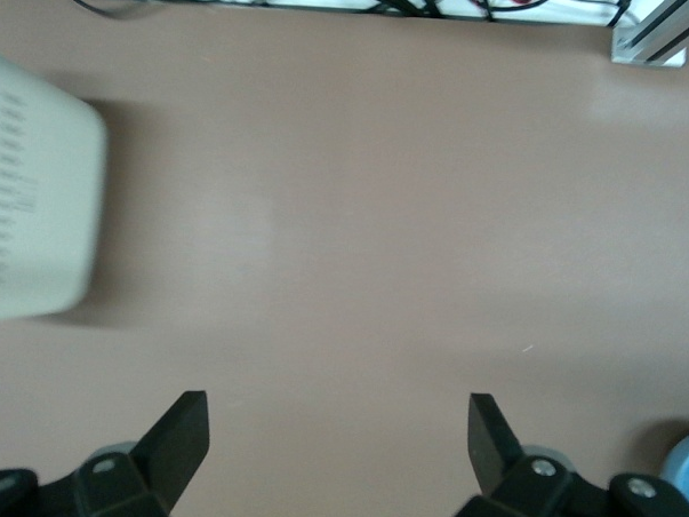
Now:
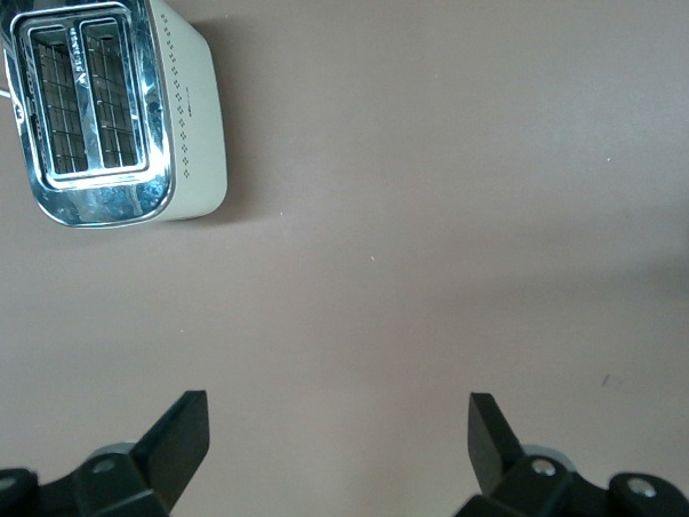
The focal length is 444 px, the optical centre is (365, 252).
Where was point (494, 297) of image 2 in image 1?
[373, 479]
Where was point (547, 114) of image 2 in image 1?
[468, 279]
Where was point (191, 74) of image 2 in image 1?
[48, 165]
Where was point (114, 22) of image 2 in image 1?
out of view
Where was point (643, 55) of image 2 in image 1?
[583, 235]
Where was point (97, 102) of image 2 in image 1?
out of view
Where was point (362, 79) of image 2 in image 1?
[267, 198]
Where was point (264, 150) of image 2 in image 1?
[142, 253]
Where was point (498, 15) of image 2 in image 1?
[429, 160]
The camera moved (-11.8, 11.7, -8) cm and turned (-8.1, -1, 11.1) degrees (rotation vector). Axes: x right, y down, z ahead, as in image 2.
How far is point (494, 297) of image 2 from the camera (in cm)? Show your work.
Same point in image 1: (373, 479)
Lens distortion: small
With the camera's turn undone = (373, 479) rotated by (8.1, 1, -11.1) degrees = (415, 399)
Parallax in y = 399 − 297 = 102 px
Pixels from centre = 399 − 252 = 147 px
Depth = (focal length × move down − pixels from centre × move ahead) / parallax = (444 × 11.7 − 147 × (-8)) / 102 = (5194.8 − (-1176)) / 102 = 6370.8 / 102 = 62.5 cm
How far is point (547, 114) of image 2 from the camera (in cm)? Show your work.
Same point in image 1: (468, 279)
Lens distortion: small
With the camera's turn undone = (468, 279) rotated by (8.1, 1, -11.1) degrees = (474, 195)
Parallax in y = 195 − 114 = 81 px
Pixels from centre = 195 − 252 = -57 px
Depth = (focal length × move down − pixels from centre × move ahead) / parallax = (444 × 11.7 − (-57) × (-8)) / 81 = (5194.8 − 456) / 81 = 4738.8 / 81 = 58.5 cm
